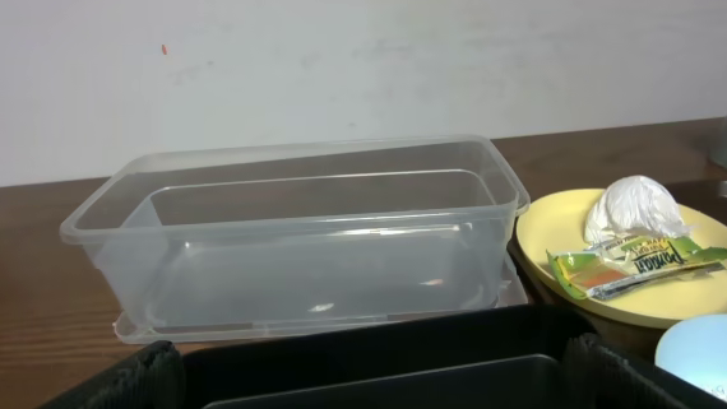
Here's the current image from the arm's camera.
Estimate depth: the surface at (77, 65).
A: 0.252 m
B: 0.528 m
B: 0.528 m
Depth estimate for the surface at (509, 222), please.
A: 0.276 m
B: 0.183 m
A: 0.276 m
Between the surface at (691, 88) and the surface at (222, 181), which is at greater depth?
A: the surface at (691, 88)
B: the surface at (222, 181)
A: the surface at (691, 88)
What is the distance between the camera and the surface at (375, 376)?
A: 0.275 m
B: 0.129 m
A: 0.275 m
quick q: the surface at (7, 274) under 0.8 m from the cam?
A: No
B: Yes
B: Yes
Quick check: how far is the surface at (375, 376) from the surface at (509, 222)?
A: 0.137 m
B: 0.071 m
A: 0.137 m
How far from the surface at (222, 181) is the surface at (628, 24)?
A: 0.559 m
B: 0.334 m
A: 0.559 m
